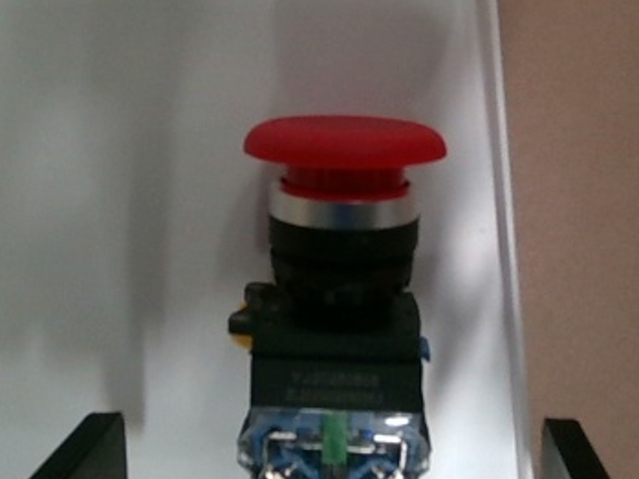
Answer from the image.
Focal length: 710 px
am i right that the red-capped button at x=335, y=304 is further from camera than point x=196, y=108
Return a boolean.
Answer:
false
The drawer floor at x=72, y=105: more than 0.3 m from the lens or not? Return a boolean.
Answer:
false
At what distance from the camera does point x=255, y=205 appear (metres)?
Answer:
Roughly 0.191 m.
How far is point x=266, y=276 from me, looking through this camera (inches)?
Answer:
About 7.6 in.
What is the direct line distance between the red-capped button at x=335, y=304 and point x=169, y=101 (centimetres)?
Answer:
roughly 7.7 cm
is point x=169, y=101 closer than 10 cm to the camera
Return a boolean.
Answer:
false
